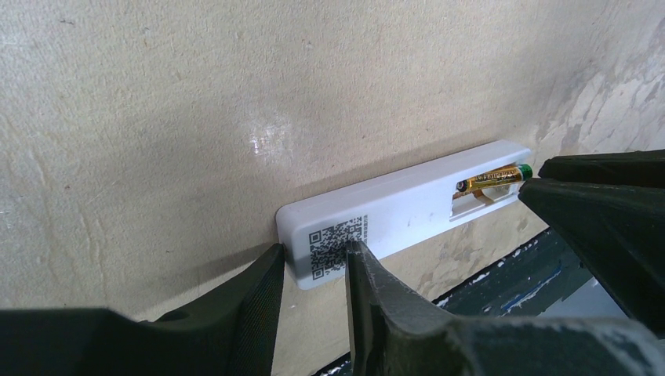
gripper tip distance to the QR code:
0.01 m
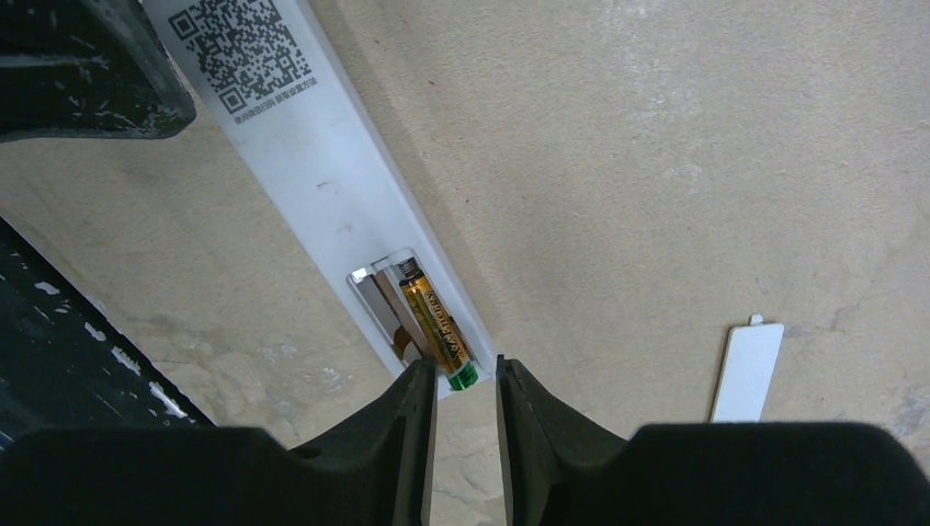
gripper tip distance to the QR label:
0.11 m
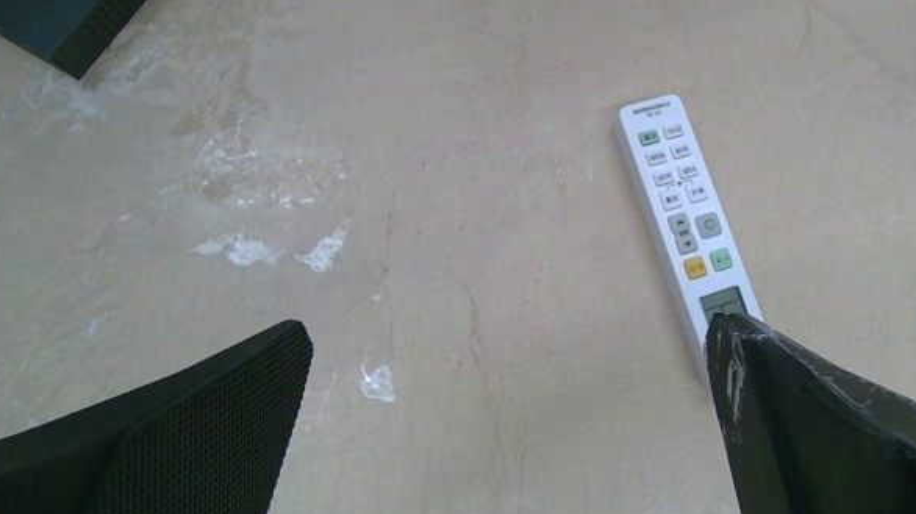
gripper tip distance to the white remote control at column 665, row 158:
0.21 m
